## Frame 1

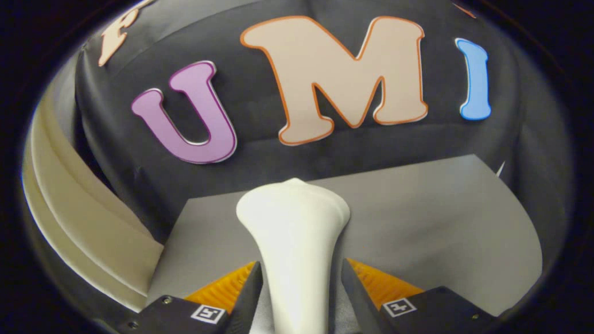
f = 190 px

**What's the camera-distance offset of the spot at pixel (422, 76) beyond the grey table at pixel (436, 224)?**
roughly 9.2 centimeters

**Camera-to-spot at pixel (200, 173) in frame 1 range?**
roughly 46.1 centimeters

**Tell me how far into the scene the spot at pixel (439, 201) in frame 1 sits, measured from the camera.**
roughly 20.1 centimeters

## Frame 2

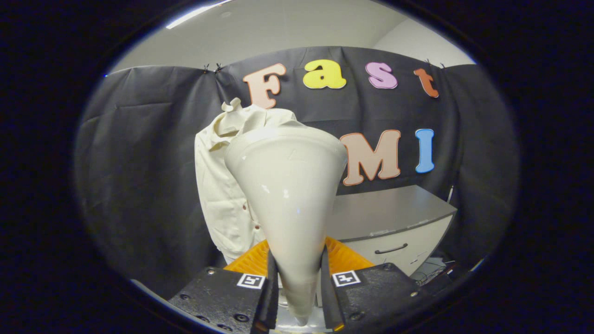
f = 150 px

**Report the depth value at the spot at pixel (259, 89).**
roughly 71.5 centimeters

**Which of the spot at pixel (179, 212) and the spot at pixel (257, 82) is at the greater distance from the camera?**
the spot at pixel (257, 82)

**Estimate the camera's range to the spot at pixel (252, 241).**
roughly 44.3 centimeters

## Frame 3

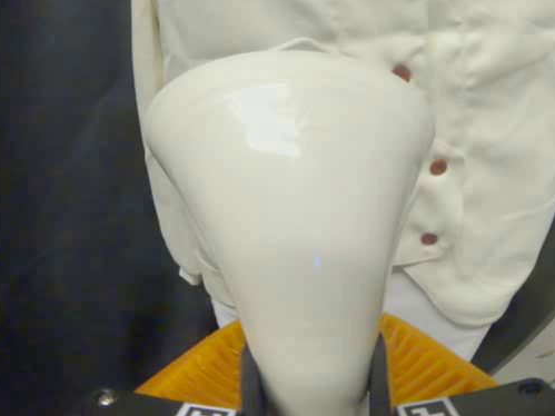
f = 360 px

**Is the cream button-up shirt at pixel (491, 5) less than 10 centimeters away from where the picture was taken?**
no

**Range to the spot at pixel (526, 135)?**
roughly 22.7 centimeters

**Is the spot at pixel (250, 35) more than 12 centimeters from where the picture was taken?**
yes

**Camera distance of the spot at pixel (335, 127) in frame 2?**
roughly 71.2 centimeters

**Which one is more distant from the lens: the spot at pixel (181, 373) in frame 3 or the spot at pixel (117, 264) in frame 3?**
the spot at pixel (117, 264) in frame 3

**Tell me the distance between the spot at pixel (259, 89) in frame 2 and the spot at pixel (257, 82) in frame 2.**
roughly 7.0 centimeters

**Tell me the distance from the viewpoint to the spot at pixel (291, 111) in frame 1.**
roughly 34.2 centimeters

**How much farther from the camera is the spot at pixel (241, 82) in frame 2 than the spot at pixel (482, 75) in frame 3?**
51.2 centimeters

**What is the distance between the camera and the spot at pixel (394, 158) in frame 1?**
roughly 40.6 centimeters

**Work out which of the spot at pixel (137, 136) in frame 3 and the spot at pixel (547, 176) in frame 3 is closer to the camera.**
the spot at pixel (547, 176) in frame 3

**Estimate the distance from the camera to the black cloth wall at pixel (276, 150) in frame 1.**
roughly 40.6 centimeters

